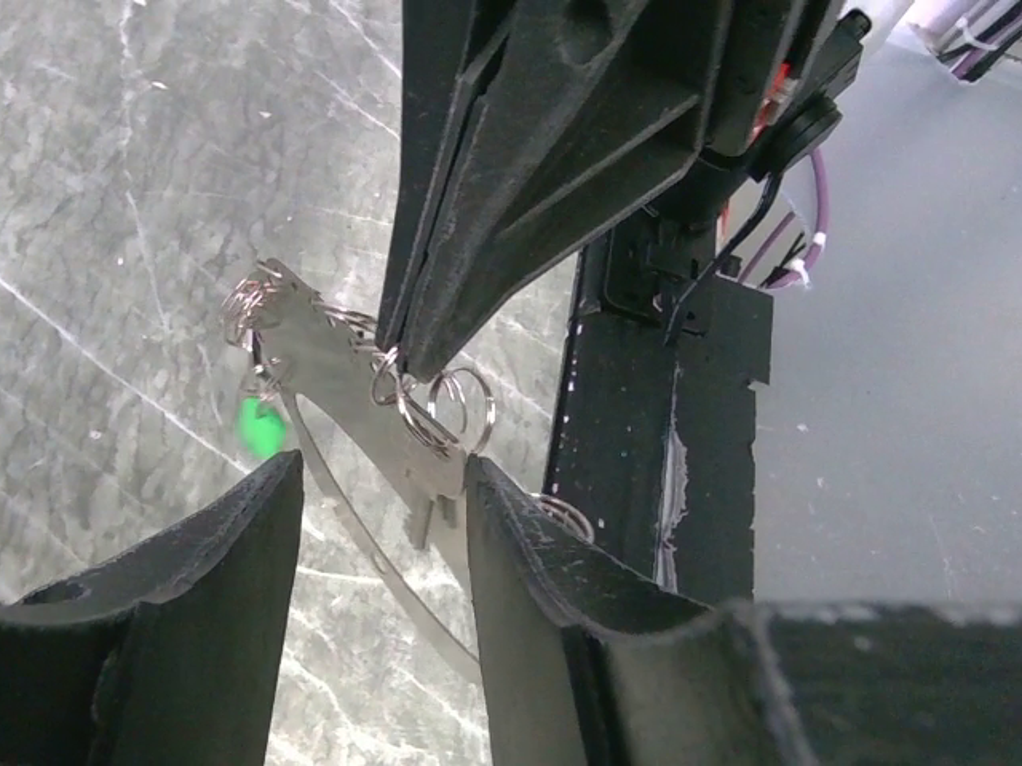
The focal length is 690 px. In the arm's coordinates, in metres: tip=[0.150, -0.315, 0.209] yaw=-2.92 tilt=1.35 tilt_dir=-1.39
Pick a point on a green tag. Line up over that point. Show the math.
Green tag: at (259, 425)
Spot straight below the gripper: (328, 605)
Offset right in the picture ≈ -0.039 m
Offset up in the picture ≈ 0.085 m
Picture right, in the arm's axes = (cos(yaw), sin(yaw)) = (cos(-2.92), sin(-2.92)) = (-0.976, -0.220)
Picture up, in the arm's axes = (-sin(yaw), cos(yaw)) = (0.220, -0.976)
Move = offset right * picture right + offset up * picture up = -0.039 * (-0.976, -0.220) + 0.085 * (0.220, -0.976) = (0.057, -0.074) m
Goal = tip + move = (0.150, -0.315) + (0.057, -0.074) = (0.207, -0.389) m
Distance to move = sqrt(0.057^2 + (-0.074)^2) = 0.093 m
Already lined up (within 0.02 m)? 0.093 >= 0.02, so no
